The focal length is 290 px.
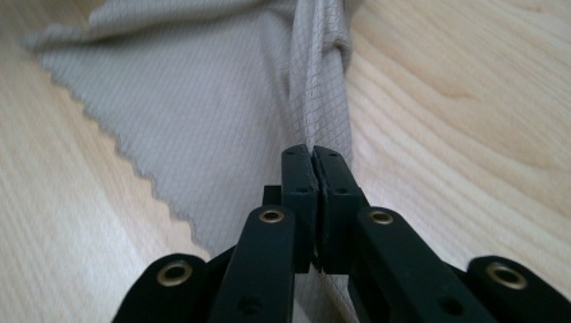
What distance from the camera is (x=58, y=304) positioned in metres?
0.11

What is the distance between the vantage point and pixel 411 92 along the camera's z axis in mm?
156

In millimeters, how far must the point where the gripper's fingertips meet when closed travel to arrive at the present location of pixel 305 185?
33

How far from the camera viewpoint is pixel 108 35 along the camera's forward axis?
15.8 cm

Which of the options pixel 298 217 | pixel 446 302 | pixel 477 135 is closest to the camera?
pixel 446 302

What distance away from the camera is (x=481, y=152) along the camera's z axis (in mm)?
142

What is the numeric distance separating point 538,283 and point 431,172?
87 mm

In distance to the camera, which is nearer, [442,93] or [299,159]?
[299,159]

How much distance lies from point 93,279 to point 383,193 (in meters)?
0.12

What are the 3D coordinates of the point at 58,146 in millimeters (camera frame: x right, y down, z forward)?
(-104, -7, 133)

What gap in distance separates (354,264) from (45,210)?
12.6 centimetres

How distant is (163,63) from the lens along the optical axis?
0.15 metres

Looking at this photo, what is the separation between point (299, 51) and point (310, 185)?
64mm

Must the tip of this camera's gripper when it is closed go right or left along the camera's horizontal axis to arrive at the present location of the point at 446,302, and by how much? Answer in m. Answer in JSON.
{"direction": "right", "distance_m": 0.018}

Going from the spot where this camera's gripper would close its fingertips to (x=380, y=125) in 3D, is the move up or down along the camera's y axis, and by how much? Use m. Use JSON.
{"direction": "up", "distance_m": 0.024}

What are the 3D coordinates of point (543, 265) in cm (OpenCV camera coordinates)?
(10.7, 4.3, 12.1)

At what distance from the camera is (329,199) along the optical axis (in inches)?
3.01

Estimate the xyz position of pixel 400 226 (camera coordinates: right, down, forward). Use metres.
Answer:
(0.026, 0.015, 0.067)

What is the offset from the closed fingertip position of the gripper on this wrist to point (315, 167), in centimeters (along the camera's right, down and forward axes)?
(0.1, -0.5, -1.9)

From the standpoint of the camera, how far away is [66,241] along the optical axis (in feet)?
0.38

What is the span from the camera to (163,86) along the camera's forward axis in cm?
14.1

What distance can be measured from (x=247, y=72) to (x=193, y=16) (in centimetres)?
5.3

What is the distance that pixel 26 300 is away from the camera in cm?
10.7

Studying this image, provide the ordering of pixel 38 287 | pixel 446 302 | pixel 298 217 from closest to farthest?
pixel 446 302 → pixel 298 217 → pixel 38 287

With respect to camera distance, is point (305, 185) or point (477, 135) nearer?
point (305, 185)

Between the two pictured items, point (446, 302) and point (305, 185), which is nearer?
point (446, 302)

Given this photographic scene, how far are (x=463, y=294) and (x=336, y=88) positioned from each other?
0.310ft
